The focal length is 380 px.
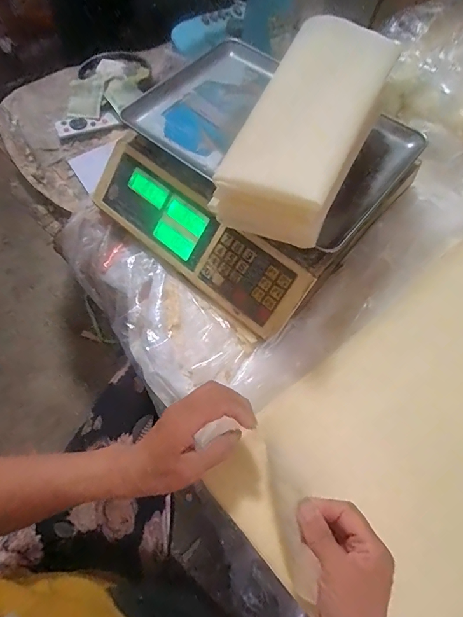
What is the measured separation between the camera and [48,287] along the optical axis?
107.1 centimetres

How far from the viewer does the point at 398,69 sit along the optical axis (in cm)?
59.9

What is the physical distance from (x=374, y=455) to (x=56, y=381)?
2.624 feet

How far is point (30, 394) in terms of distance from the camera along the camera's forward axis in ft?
3.079

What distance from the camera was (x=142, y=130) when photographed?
0.496 metres

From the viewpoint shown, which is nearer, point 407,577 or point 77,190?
point 407,577

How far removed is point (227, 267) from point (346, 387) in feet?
0.662

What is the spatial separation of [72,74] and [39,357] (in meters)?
0.669

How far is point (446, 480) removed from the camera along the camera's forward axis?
1.349 ft

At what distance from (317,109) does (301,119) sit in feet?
0.069

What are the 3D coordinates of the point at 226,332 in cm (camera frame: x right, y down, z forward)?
(-0.7, 3.0, 47.0)

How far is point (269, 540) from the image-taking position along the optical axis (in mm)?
367

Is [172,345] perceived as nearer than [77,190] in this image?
Yes

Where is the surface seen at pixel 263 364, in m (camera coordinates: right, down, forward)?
(0.037, 0.066, 0.442)

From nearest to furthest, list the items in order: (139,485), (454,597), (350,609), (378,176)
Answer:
1. (350,609)
2. (139,485)
3. (454,597)
4. (378,176)

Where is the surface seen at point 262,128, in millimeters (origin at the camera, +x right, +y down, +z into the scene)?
(33, -191, 401)

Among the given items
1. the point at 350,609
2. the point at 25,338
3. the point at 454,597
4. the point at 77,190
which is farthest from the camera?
the point at 25,338

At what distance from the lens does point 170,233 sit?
50.3cm

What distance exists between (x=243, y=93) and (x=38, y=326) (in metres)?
0.816

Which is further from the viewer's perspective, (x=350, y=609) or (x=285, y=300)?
(x=285, y=300)

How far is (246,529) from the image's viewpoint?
1.226ft

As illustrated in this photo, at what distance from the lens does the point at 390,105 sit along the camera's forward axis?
0.625 meters

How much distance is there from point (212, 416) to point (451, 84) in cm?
57.1
